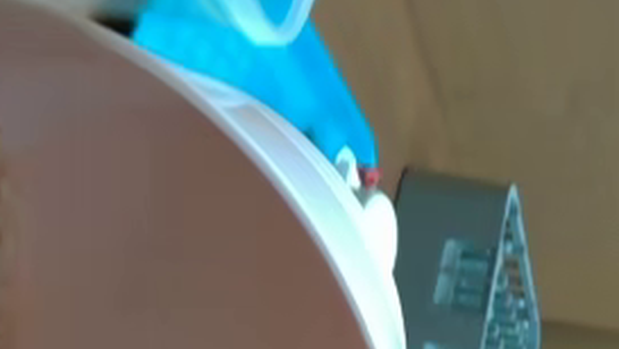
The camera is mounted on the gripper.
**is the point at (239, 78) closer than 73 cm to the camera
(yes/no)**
Yes.

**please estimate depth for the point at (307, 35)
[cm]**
About 44 cm.

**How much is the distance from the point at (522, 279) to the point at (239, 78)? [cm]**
About 60 cm.

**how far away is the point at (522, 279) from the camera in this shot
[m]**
About 0.88 m.

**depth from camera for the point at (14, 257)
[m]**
About 0.14 m.

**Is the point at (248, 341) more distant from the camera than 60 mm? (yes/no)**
Yes.

